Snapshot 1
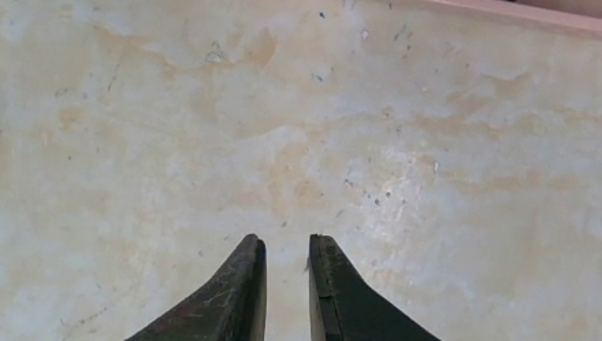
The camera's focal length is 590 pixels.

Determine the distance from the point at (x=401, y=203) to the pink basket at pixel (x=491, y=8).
13.1 cm
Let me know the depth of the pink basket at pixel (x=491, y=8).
24.6 cm
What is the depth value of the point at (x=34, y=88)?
32.4 cm
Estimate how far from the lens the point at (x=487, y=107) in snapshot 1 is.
33.5 cm
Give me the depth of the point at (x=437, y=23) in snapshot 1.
32.7 cm
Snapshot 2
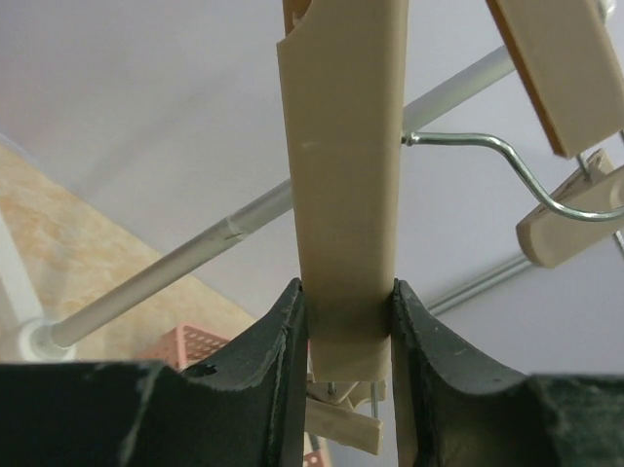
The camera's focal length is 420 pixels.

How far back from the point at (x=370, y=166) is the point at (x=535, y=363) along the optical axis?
69.2 cm
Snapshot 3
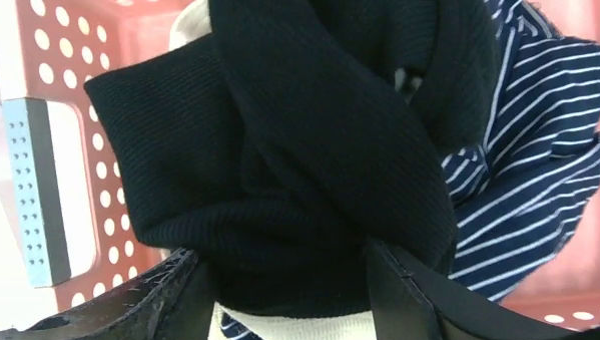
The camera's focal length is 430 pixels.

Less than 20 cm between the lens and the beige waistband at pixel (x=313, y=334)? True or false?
True
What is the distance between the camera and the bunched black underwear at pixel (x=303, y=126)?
10.9 cm
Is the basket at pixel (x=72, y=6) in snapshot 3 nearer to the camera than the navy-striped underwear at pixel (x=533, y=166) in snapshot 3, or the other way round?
The navy-striped underwear
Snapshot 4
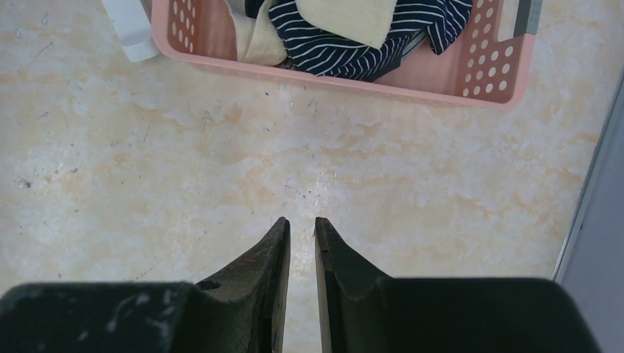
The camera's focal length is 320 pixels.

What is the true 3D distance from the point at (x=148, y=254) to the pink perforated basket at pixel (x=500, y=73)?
37.0 cm
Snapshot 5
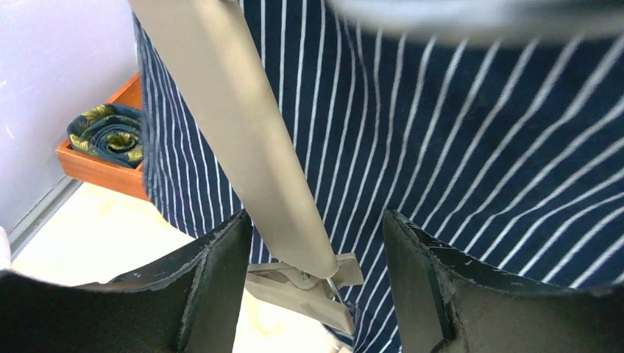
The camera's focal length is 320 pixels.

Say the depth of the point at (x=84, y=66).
39.2 cm
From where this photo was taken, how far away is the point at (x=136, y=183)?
37.1 cm
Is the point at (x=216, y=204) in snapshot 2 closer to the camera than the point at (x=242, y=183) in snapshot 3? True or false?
False
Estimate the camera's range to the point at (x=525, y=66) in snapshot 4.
26.5 cm
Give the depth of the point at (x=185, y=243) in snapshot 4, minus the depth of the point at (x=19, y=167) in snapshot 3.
13.6 cm
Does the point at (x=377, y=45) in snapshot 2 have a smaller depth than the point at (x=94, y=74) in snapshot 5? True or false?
True
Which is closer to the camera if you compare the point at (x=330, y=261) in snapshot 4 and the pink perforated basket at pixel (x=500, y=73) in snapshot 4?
The point at (x=330, y=261) in snapshot 4
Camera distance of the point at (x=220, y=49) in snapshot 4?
29.3 cm
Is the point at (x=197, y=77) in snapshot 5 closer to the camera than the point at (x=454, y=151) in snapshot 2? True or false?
True
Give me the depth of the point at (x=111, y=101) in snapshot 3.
13.5 cm
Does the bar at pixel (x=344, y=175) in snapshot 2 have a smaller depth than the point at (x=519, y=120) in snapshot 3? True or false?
True
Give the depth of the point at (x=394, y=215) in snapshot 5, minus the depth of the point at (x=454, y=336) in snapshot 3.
6.7 cm
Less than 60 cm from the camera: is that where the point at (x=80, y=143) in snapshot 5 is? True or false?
True
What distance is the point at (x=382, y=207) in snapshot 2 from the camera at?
11.3 cm
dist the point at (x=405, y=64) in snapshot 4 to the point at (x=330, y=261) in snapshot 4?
29.2 cm
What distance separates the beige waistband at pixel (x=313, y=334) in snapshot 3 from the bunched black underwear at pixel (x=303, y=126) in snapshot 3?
7.7 cm
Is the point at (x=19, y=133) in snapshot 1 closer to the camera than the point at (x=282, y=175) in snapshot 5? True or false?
False
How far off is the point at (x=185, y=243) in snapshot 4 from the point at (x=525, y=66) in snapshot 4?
34.8 cm
